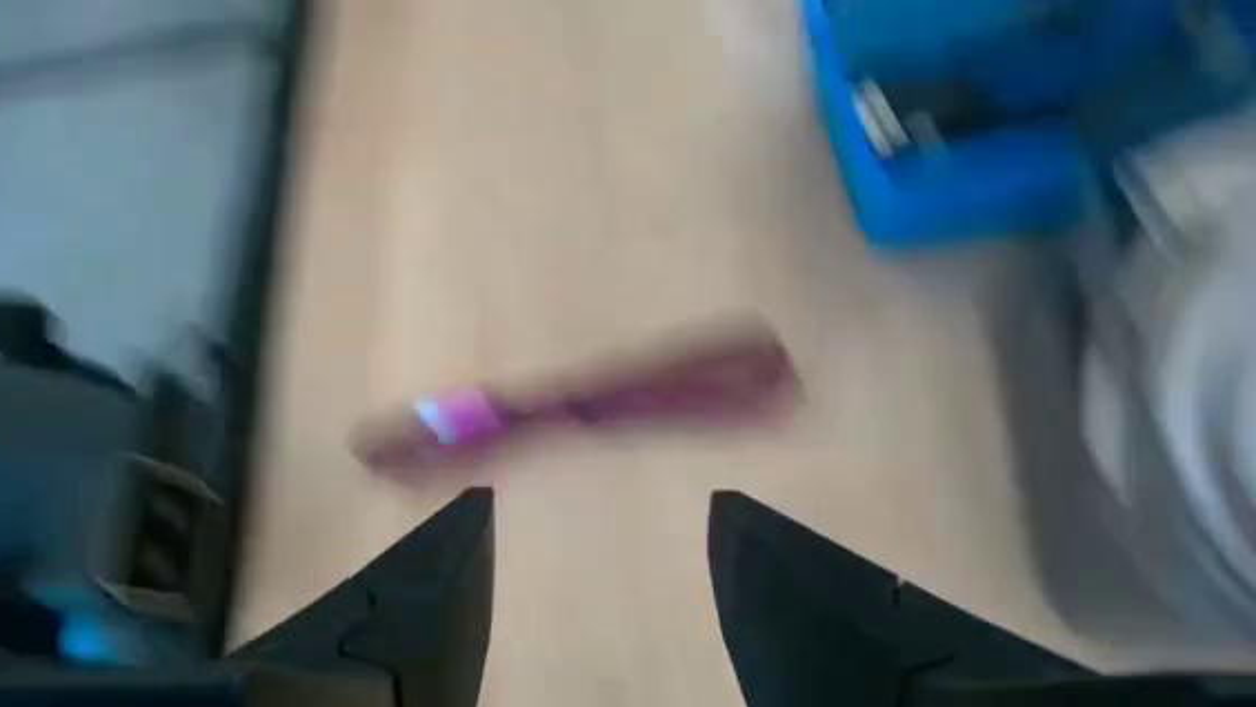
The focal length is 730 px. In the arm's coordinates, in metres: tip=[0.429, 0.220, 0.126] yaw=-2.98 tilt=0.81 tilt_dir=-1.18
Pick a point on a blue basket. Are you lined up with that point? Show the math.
Blue basket: pixel (968, 123)
Where the gripper would land, going straight down: (675, 626)
Error right in the picture: about 0.116 m
Error up in the picture: about 0.163 m
Picture right, in the arm's axes = (cos(yaw), sin(yaw)) = (cos(-2.98), sin(-2.98)) = (-0.987, -0.161)
Picture up, in the arm's axes = (-sin(yaw), cos(yaw)) = (0.161, -0.987)
Move = error right * picture right + error up * picture up = 0.116 * (-0.987, -0.161) + 0.163 * (0.161, -0.987) = (-0.088, -0.180) m
Goal = tip + move = (0.429, 0.220) + (-0.088, -0.180) = (0.341, 0.040) m
Length of the move = sqrt((-0.088)^2 + (-0.180)^2) = 0.200 m
Lined up (within 0.02 m)? 0.200 >= 0.02, so no
